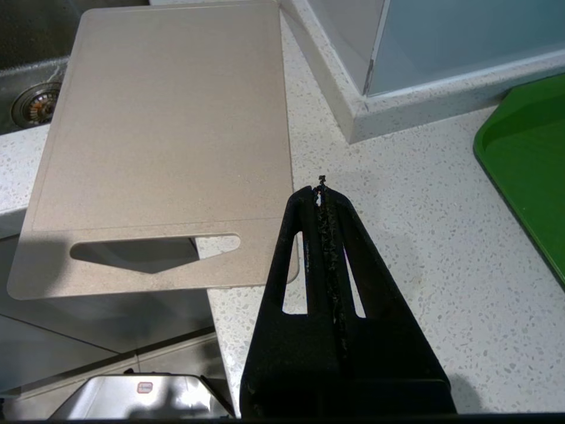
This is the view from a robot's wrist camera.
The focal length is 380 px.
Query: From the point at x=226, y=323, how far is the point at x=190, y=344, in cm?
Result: They're about 86 centimeters apart.
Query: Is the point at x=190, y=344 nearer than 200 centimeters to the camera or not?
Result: yes
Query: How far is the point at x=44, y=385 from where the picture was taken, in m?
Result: Approximately 1.10 meters.
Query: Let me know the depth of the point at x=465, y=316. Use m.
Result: Roughly 0.30 meters.
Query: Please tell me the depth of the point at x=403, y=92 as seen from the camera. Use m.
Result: About 0.36 meters.
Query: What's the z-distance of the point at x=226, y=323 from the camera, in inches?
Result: About 12 inches from the camera.
